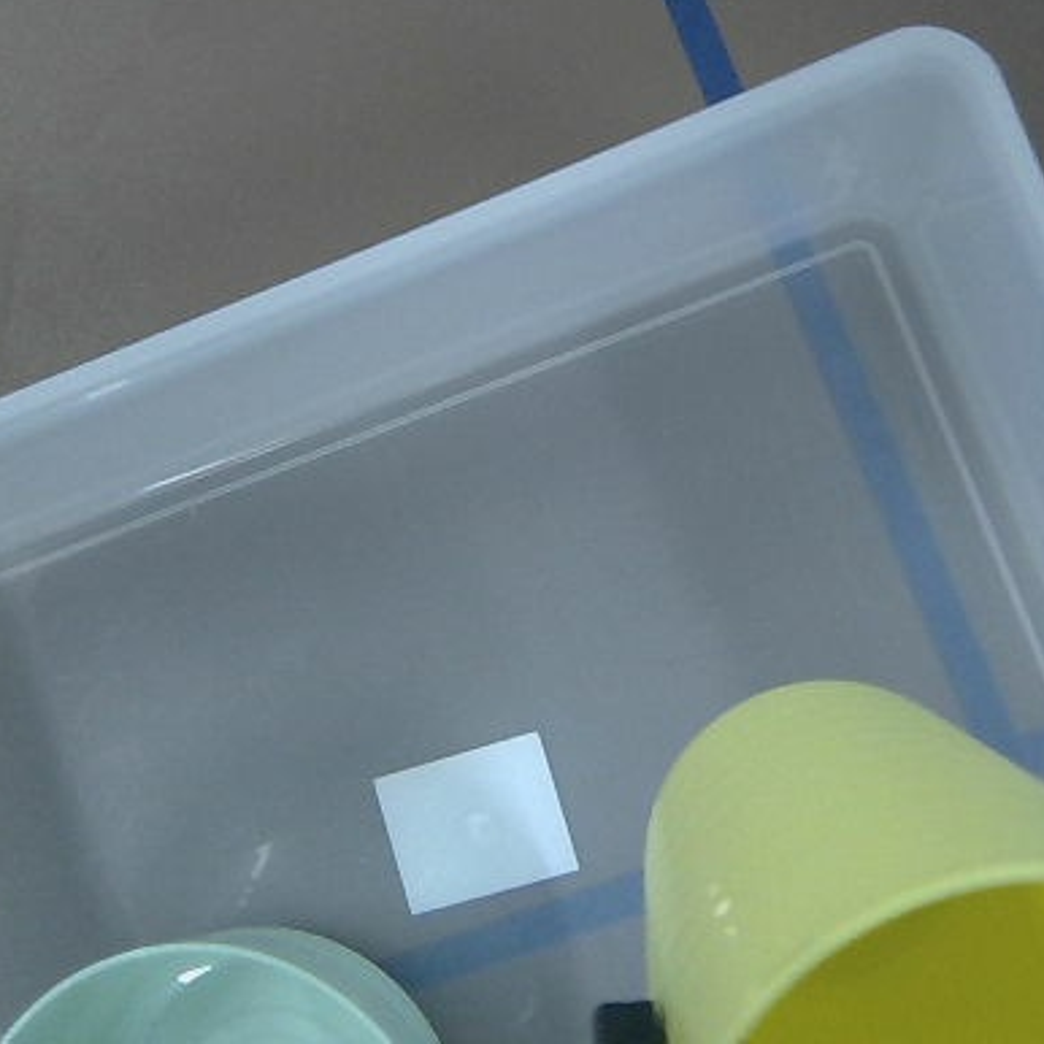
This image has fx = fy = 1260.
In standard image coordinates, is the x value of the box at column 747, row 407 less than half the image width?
no
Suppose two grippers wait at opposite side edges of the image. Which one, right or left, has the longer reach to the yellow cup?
left
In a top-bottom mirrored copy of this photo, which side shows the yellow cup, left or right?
right
